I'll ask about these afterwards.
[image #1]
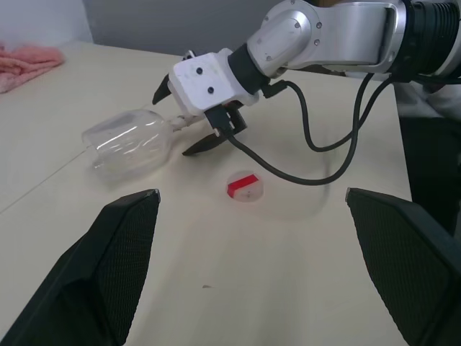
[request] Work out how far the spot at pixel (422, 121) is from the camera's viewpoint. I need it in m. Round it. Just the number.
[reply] 0.85
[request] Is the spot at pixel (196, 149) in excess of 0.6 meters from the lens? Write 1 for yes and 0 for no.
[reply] 0
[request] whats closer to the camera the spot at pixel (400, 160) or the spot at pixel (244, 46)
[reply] spot at pixel (244, 46)
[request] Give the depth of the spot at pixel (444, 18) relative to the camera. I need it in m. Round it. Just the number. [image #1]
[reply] 0.23
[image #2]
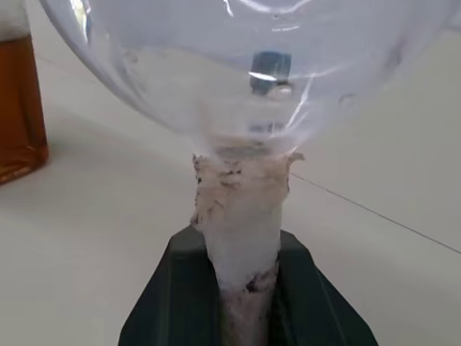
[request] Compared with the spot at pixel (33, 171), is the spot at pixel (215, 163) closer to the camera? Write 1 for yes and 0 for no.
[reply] 1
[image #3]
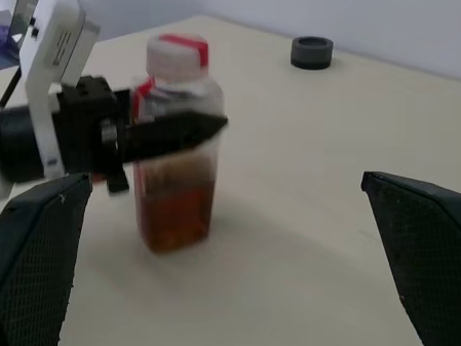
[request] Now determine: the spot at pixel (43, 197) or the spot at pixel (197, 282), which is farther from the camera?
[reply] spot at pixel (197, 282)
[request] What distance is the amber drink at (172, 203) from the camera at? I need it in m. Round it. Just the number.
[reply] 0.27
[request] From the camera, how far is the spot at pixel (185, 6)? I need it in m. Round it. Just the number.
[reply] 0.82
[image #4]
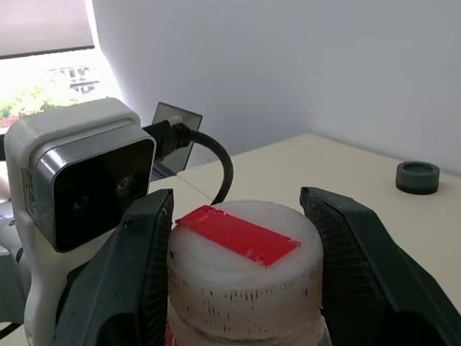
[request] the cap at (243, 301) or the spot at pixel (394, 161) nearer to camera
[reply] cap at (243, 301)
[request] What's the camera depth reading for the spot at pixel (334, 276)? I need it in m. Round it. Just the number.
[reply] 0.08
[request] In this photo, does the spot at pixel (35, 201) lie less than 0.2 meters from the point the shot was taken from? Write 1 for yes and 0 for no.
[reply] 1
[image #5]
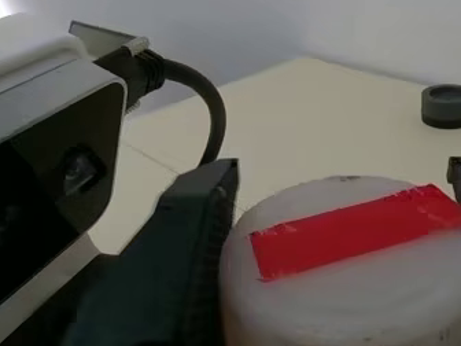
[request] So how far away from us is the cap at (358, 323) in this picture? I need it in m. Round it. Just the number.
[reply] 0.07
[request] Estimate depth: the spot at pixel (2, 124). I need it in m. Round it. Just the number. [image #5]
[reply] 0.09
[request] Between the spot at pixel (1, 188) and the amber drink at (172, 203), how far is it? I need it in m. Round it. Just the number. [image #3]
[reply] 0.11
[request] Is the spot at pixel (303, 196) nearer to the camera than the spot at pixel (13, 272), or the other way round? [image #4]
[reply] spot at pixel (303, 196)
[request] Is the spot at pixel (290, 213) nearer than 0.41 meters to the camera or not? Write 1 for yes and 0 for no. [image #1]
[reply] 1
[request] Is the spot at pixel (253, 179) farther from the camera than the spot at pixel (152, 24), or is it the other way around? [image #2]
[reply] spot at pixel (152, 24)
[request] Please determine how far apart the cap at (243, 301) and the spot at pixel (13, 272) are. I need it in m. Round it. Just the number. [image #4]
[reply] 0.16
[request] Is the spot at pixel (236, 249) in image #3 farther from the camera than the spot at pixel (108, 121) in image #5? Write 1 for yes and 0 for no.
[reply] 1
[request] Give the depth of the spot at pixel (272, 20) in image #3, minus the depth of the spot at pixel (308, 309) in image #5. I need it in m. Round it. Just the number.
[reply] 0.66
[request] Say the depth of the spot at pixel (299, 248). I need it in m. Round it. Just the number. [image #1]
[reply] 0.24
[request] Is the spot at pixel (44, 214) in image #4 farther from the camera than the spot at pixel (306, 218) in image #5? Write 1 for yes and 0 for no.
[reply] 1
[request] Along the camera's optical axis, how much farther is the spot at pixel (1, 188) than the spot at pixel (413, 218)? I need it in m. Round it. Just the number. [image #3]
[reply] 0.13
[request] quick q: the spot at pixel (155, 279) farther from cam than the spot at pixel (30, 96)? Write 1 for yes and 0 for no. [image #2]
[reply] 0
